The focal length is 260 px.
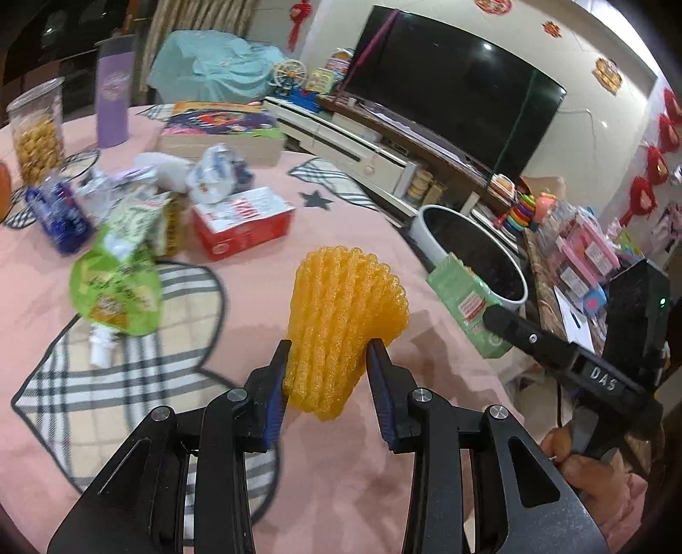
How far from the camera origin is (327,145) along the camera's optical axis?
4.736ft

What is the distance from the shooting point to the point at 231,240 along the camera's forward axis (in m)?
0.208

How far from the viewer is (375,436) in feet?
0.496

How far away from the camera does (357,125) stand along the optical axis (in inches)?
51.99

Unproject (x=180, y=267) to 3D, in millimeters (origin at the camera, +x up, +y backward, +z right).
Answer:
(10, -189, -119)

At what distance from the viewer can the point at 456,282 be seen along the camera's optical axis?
184mm

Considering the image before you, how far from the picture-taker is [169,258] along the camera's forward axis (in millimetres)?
193

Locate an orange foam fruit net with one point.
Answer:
(341, 324)

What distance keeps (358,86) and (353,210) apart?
1464mm

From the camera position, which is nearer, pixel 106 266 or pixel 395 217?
pixel 106 266

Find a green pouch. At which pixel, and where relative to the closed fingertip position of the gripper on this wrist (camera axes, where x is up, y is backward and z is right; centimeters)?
(114, 290), offset (2.8, 0.3, -13.6)

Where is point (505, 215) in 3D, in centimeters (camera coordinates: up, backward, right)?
(32.0, -105.5, 87.1)

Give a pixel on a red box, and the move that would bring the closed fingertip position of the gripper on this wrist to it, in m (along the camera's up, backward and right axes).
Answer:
(243,225), offset (0.080, -0.078, -0.071)

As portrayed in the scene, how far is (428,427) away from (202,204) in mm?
231

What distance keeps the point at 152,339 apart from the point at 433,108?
156.6 cm

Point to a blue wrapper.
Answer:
[57,213]

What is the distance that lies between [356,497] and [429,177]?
1.424m

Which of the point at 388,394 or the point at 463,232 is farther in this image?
the point at 463,232

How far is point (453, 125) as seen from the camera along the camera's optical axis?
112.4 cm

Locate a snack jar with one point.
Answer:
(36, 131)

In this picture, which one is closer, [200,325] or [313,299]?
[313,299]

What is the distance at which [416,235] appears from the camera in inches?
12.34
